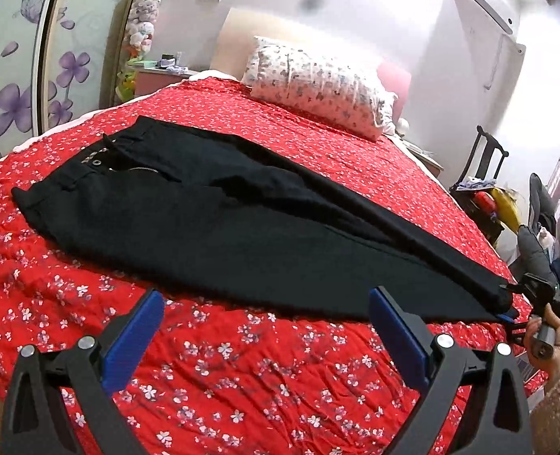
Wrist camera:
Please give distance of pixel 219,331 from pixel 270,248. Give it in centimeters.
about 12.8 centimeters
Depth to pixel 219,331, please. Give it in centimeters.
about 18.1 centimeters
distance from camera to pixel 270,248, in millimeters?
about 289 millimeters
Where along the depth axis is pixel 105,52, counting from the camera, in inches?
about 46.1 inches
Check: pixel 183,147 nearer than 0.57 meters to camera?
yep
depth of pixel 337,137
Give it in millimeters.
about 984 millimeters
